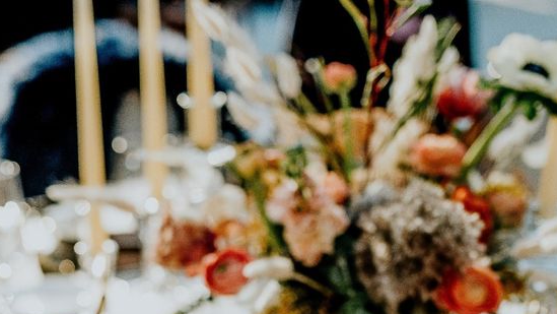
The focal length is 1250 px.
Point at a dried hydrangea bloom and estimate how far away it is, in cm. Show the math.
Position in the image: (413, 244)
Edge pixels: (364, 286), (460, 204)
Span in pixels = sqrt((460 - 364)**2 + (286 - 204)**2) = 126 px
True span ~ 14.5 cm
Depth = focal length * true span / span in pixels = 1250 * 14.5 / 126 = 143.8 cm
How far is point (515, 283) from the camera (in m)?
1.561
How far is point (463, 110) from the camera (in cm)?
158.2
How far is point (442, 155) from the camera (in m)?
1.534
